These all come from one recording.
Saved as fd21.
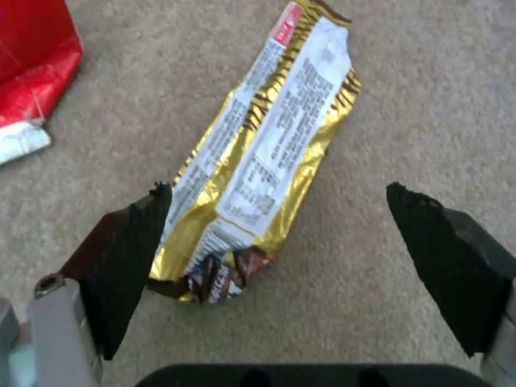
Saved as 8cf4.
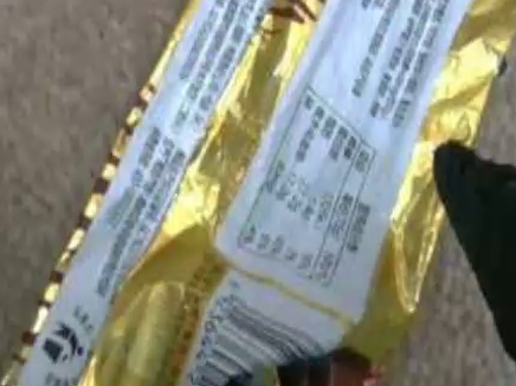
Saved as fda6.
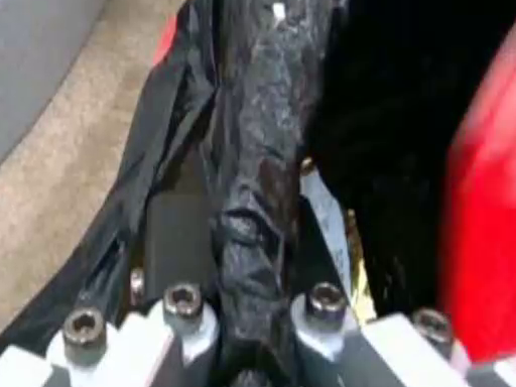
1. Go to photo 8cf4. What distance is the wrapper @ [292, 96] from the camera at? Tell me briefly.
Approximately 14.2 cm.
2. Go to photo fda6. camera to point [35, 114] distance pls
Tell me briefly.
65.1 cm or so.
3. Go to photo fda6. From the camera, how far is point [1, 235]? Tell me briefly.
It's 55.3 cm away.
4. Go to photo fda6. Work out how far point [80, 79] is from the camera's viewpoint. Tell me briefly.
72.2 cm from the camera.
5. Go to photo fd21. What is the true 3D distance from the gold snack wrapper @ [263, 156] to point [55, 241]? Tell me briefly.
Somewhere around 13.2 cm.
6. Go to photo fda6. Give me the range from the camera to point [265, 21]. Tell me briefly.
12.3 cm or so.
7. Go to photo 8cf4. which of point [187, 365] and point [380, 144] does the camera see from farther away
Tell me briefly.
That's point [380, 144].
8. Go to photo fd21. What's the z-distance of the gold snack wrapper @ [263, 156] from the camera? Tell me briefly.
The gold snack wrapper @ [263, 156] sits about 17.3 cm away.
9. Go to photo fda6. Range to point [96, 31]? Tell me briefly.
Around 79.0 cm.
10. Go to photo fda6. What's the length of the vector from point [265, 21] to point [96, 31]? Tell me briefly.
Approximately 73.9 cm.
